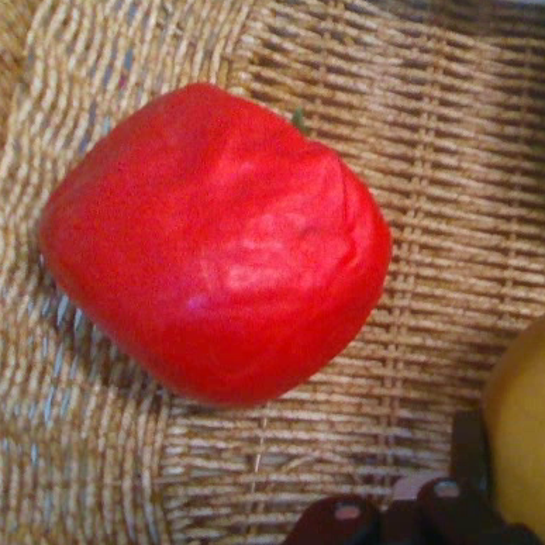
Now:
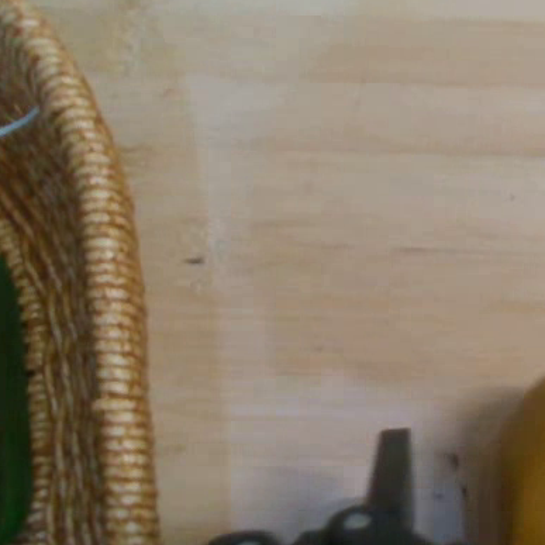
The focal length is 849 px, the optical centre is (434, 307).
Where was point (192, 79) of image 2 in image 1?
out of view
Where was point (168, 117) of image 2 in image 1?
out of view
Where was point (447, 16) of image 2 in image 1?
out of view
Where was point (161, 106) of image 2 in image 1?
out of view
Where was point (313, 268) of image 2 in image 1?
out of view
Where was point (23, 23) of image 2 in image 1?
out of view
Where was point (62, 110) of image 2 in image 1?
out of view
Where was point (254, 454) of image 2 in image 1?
out of view
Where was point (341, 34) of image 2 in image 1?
out of view
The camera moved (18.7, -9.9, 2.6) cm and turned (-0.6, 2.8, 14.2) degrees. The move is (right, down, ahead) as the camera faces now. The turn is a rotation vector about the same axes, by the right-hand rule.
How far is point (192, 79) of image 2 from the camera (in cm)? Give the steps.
In image 1: out of view, so can't triangulate
Estimated depth ~ 27.0 cm
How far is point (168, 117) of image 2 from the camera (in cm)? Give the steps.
In image 1: out of view, so can't triangulate
Estimated depth ~ 26.6 cm
